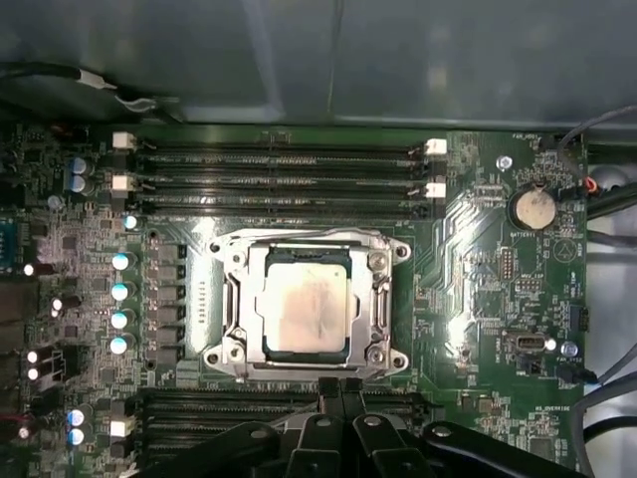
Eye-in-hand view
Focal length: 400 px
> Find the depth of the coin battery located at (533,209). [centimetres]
Approx. 19.5 cm.
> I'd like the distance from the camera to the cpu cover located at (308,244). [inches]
Approx. 7.8 in.
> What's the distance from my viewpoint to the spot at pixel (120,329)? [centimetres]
Approx. 19.8 cm.
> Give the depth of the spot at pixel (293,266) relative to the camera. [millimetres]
Approx. 192 mm.
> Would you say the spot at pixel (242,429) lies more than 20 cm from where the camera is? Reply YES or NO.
NO.
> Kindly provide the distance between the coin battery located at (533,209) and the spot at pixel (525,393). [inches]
Approx. 3.7 in.
